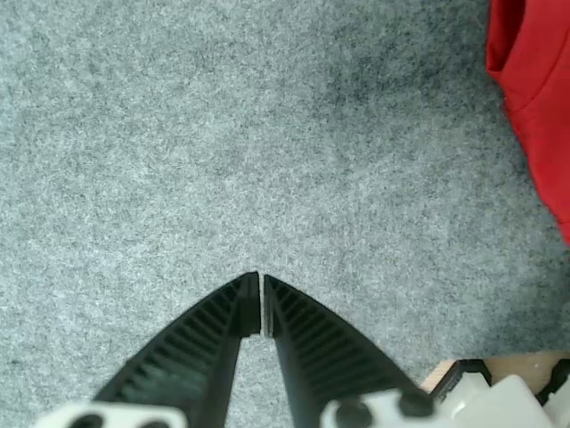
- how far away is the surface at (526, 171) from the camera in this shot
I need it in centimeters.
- 19.5 cm, roughly.
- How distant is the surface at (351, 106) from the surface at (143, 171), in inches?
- Straight line: 4.5 in.
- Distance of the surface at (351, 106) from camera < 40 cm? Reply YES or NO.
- YES
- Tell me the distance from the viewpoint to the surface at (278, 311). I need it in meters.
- Looks like 0.115 m.
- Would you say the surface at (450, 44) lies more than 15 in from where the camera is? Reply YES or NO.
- NO
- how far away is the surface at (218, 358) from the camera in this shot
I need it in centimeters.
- The camera is 9.3 cm from the surface at (218, 358).
